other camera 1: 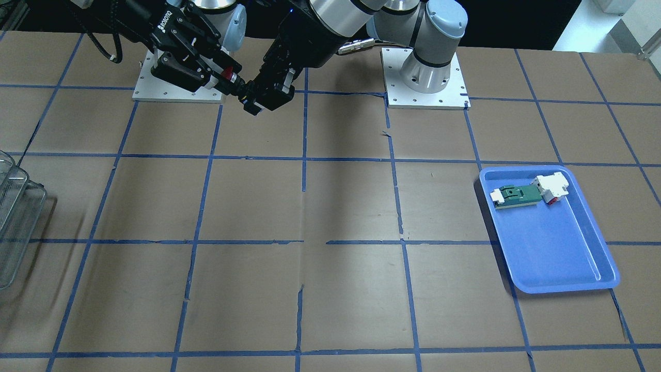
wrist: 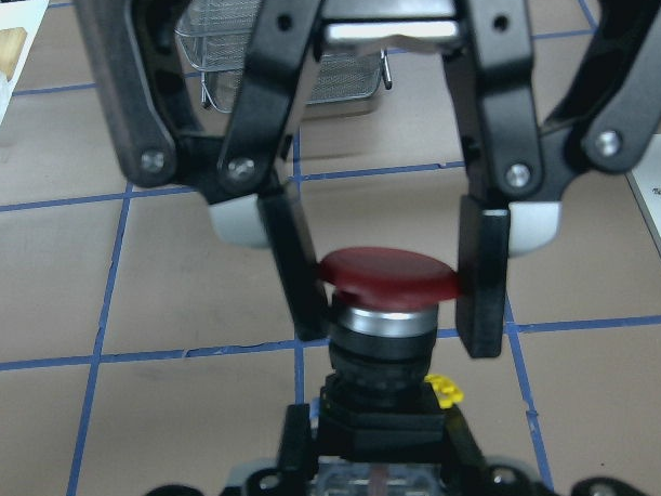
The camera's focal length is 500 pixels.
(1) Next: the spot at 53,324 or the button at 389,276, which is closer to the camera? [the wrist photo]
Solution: the button at 389,276
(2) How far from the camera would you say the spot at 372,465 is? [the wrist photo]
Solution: 137 mm
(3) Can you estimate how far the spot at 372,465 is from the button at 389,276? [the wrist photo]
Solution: 53 mm
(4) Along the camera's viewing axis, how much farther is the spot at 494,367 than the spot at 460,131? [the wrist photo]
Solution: 411 mm
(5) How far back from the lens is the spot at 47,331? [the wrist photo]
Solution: 608 mm
